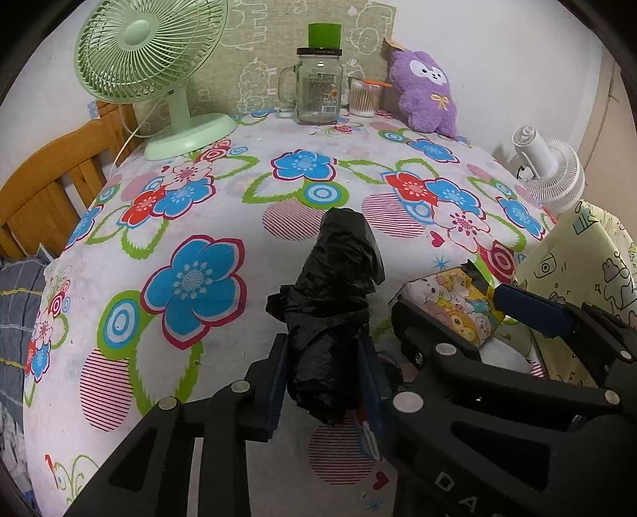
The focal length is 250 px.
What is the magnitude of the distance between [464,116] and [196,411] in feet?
2.586

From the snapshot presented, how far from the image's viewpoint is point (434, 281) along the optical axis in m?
0.123

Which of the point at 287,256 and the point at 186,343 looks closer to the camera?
the point at 186,343

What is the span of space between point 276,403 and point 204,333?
0.259 ft

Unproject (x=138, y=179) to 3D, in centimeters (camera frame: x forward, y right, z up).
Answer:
(25.1, -25.3, 13.6)

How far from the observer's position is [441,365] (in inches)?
2.61

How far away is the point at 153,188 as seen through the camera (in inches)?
9.23

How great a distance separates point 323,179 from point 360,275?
15.6 centimetres

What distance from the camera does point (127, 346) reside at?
0.121 m

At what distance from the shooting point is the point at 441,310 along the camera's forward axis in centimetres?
11.2

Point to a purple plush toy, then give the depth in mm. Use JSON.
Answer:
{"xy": [426, 96], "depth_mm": 334}

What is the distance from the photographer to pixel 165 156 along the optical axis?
28.4 centimetres

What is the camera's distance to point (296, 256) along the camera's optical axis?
17.2cm

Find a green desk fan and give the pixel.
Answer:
(151,72)

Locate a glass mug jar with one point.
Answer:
[318,87]

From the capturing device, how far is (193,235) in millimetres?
183

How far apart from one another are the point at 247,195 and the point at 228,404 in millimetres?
196

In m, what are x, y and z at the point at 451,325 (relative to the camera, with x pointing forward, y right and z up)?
(0.105, 0.063, -0.023)

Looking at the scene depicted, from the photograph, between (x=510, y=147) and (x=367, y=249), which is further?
(x=510, y=147)

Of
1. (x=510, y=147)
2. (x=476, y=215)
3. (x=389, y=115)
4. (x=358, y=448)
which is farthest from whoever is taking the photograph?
(x=510, y=147)
